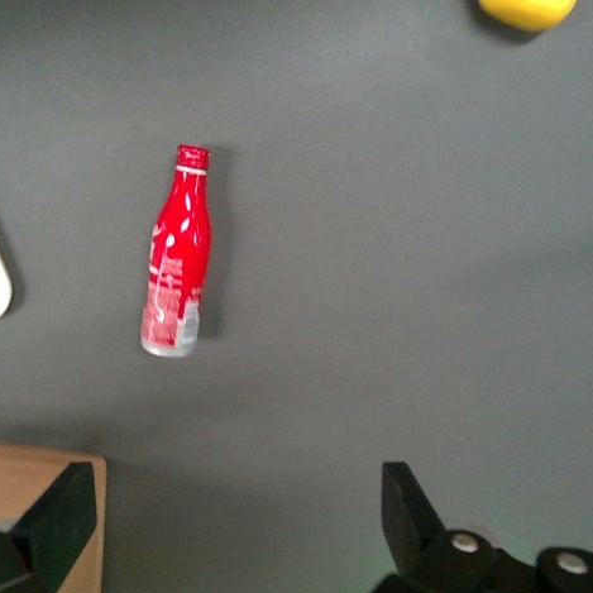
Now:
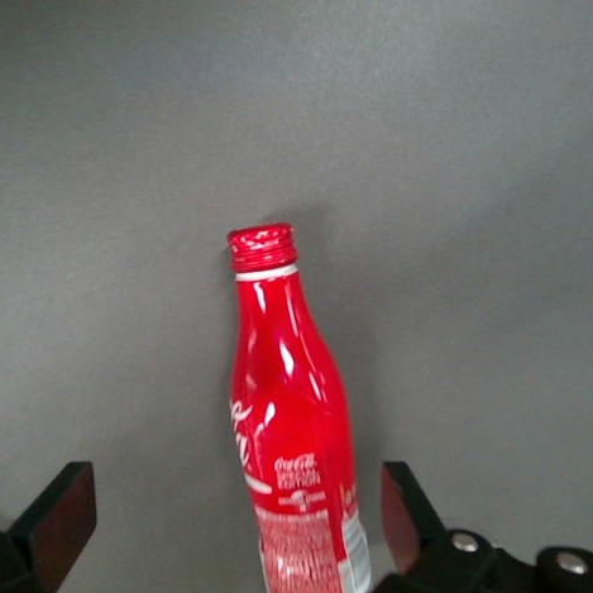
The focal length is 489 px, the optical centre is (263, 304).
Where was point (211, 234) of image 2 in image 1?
[173, 143]
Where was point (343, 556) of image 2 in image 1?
[181, 318]
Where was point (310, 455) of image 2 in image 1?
[180, 260]
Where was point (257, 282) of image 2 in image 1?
[184, 172]
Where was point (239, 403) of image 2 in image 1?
[157, 226]
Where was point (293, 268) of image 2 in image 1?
[204, 172]
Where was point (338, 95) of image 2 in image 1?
[259, 97]
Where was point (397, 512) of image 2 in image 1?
on the gripper
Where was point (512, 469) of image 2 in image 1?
[289, 323]
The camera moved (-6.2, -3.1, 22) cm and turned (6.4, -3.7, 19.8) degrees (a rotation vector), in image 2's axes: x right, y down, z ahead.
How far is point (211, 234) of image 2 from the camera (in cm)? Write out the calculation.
Same point in image 1: (173, 143)
Lens distortion: small
Without the rotation = (173, 143) rotated by (-6.4, 3.7, -19.8) degrees = (169, 235)
Parallax in x = 169 - 211 = -42 px
Pixels from centre = 169 - 263 = -94 px
Depth = (focal length * move right - pixels from centre * move ahead) / parallax = (489 * (-6.2) - (-94) * 22) / (-42) = (-3031.8 - (-2068)) / (-42) = -963.8 / (-42) = 22.9 cm
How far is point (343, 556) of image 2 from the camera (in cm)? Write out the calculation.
Same point in image 1: (181, 318)
Lens distortion: small
Without the rotation = (181, 318) rotated by (-6.4, 3.7, -19.8) degrees = (231, 393)
Parallax in y = 393 - 556 = -163 px
Pixels from centre = 393 - 304 = 89 px
Depth = (focal length * move down - pixels from centre * move ahead) / parallax = (489 * (-3.1) - 89 * 22) / (-163) = (-1515.9 - 1958) / (-163) = -3473.9 / (-163) = 21.3 cm
